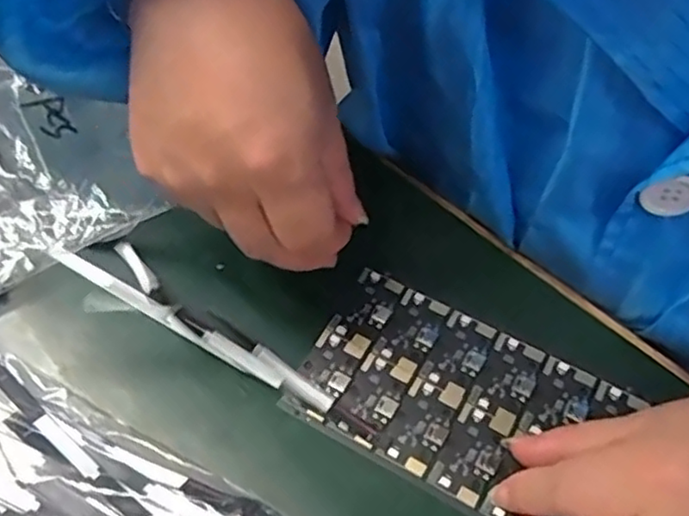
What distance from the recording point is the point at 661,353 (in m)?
0.287

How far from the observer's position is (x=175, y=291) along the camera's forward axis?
30.6 cm

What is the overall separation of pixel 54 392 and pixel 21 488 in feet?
0.131

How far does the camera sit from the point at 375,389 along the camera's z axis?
0.277 m

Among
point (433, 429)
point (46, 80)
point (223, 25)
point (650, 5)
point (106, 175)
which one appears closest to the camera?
point (650, 5)

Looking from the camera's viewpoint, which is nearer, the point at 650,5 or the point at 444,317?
the point at 650,5

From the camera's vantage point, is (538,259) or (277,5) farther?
(538,259)

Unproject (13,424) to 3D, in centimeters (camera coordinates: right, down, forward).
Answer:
(-13.2, 6.7, 26.5)

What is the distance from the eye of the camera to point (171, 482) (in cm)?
25.3

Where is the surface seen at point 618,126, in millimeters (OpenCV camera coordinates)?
(91, -44, 220)

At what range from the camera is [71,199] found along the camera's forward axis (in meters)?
0.312

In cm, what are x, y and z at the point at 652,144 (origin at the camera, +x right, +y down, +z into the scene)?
(10.3, -3.8, 22.0)

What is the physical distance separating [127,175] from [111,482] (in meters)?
0.151

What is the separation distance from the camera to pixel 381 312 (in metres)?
0.294

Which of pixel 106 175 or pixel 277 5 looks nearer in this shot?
pixel 277 5

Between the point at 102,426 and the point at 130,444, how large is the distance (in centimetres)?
1.5

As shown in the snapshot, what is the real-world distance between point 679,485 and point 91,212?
26.3cm

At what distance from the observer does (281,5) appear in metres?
0.213

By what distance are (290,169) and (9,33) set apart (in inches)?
4.39

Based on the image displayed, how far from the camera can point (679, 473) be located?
7.96 inches

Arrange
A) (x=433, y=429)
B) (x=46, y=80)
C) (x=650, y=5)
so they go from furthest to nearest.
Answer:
(x=433, y=429) → (x=46, y=80) → (x=650, y=5)

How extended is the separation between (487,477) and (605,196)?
0.117 meters

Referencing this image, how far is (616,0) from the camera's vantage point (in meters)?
0.178
